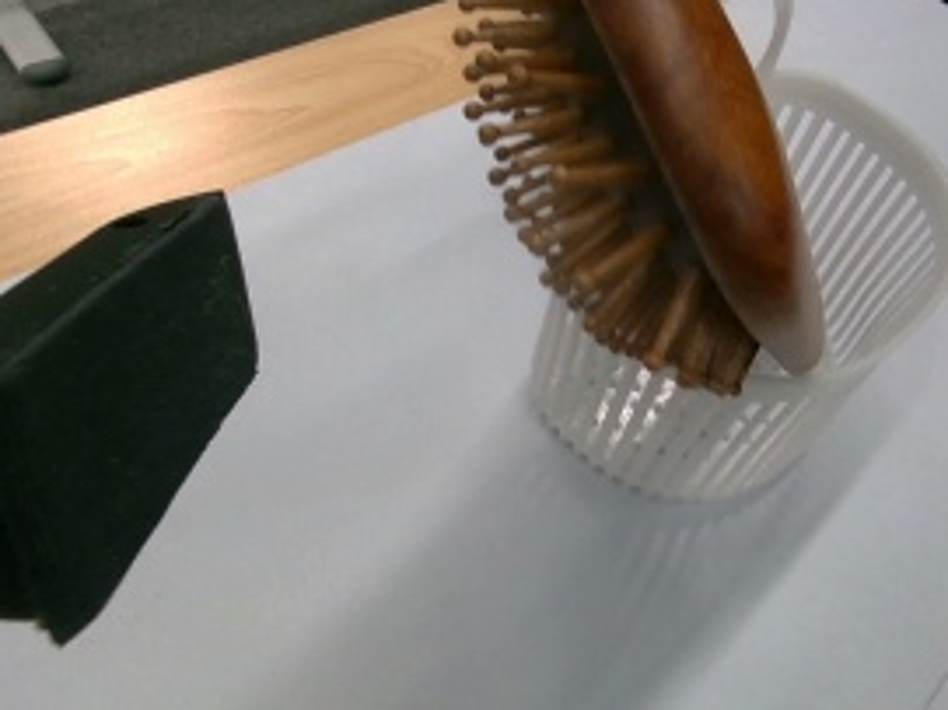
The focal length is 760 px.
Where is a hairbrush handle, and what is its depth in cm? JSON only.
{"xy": [655, 12], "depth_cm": 9.2}
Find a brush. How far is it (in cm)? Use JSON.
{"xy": [638, 176], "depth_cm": 10.4}
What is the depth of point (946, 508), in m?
0.277
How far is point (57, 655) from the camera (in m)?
0.198
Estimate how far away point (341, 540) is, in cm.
23.1
